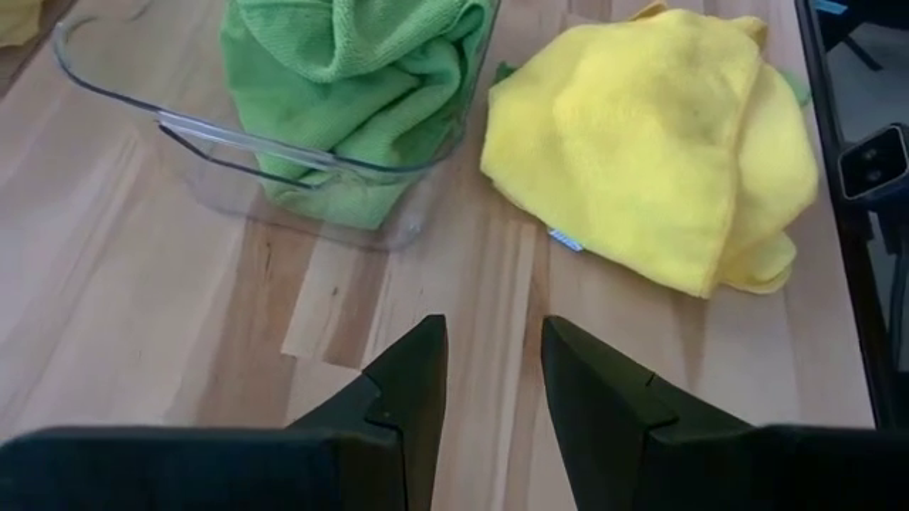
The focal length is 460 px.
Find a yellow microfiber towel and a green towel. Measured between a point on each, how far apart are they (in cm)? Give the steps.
Yellow microfiber towel: at (648, 148), depth ≈ 25.1 cm
Green towel: at (351, 70), depth ≈ 24.7 cm
Offset in the image plane ≈ 16.7 cm
Depth offset = 25.1 − 24.7 = 0.4 cm
Total distance = √(offset in the image plane² + depth offset²) = √(16.7² + 0.4²) = 16.7 cm
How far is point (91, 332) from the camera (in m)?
0.235
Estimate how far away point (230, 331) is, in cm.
24.5
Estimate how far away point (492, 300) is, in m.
0.274
